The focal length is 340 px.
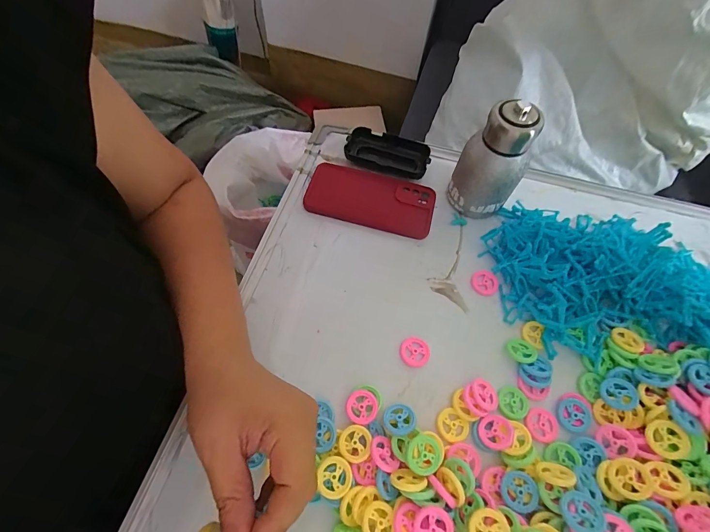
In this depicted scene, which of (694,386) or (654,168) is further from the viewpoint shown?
(654,168)

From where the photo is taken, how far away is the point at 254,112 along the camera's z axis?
1.027 metres

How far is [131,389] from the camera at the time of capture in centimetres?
44.9

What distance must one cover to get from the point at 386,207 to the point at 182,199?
232 mm

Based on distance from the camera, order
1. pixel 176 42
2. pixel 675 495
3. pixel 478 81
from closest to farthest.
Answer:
pixel 675 495 → pixel 478 81 → pixel 176 42

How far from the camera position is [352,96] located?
45.14 inches

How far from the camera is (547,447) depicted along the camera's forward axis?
31.6 cm

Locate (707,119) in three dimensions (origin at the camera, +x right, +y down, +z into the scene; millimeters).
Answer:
(533, -222, 517)

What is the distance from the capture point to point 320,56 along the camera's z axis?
1094 millimetres

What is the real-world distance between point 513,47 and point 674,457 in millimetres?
614

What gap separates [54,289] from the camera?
16.96 inches

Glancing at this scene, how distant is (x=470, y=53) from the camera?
0.687 metres

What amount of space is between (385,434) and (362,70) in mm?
1086

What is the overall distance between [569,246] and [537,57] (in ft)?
1.334

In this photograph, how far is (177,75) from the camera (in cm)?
101.3

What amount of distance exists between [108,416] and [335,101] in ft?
3.547

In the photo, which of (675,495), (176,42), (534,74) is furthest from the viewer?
(176,42)

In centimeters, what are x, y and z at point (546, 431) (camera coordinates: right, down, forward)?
(18.0, 15.6, 32.2)

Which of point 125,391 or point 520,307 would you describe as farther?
point 125,391

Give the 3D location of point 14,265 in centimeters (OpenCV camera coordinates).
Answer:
(-40.9, -0.1, 41.0)

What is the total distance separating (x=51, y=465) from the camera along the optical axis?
379 mm

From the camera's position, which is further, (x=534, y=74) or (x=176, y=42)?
(x=176, y=42)

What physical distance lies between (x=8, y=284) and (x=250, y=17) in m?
1.103
